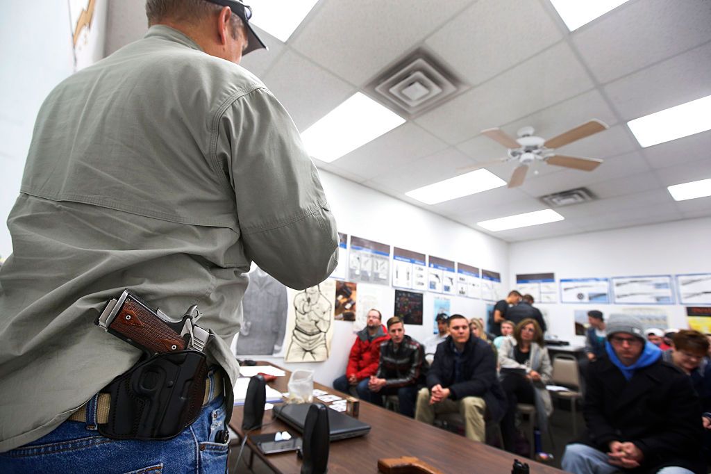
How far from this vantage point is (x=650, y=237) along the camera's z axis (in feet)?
19.3

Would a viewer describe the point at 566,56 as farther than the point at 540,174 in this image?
No

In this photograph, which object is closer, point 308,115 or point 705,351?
point 705,351

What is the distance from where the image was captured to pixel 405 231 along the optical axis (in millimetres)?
5559

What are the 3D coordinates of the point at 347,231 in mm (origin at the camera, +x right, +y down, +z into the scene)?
(-110, -81, 4777)

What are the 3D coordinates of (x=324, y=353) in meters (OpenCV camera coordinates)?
(-0.39, 1.46, 4.35)

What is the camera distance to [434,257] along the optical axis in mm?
5918

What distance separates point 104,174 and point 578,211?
6329 mm

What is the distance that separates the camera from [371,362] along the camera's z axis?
14.1 feet

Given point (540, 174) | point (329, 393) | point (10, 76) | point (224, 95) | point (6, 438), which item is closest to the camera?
point (6, 438)

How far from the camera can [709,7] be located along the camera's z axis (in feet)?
6.64

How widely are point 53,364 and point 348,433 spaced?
97cm

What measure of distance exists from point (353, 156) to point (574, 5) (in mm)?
2509

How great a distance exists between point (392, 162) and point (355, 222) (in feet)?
3.44

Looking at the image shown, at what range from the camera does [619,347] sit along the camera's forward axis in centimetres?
210

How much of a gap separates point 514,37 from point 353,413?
2.49 metres

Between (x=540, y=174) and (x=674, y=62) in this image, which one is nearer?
(x=674, y=62)

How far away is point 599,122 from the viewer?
2533 mm

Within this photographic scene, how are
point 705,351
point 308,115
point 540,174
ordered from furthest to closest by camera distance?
point 540,174 > point 308,115 > point 705,351

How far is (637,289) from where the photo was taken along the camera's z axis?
19.1 ft

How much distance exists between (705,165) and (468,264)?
3.49 metres

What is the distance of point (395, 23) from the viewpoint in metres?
2.26

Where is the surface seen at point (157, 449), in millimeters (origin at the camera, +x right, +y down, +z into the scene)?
(-265, 284, 464)
